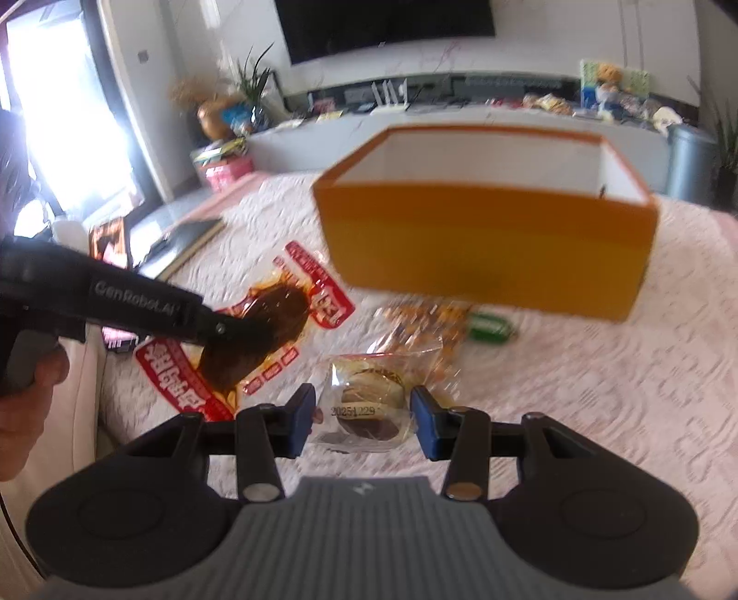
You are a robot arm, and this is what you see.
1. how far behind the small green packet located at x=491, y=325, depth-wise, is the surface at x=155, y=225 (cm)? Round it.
182 centimetres
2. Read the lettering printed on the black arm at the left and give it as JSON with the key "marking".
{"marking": "GenRobot.AI"}
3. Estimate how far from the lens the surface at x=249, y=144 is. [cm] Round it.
202 centimetres
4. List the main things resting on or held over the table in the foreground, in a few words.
Open box, red packet, clear-wrapped snack, green-ended item
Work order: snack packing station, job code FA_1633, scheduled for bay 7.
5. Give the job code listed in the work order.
FA_1633
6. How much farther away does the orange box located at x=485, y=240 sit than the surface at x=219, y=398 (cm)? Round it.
9 centimetres
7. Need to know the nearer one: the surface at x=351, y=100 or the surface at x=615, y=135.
The surface at x=615, y=135
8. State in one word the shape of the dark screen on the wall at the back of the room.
Rectangular
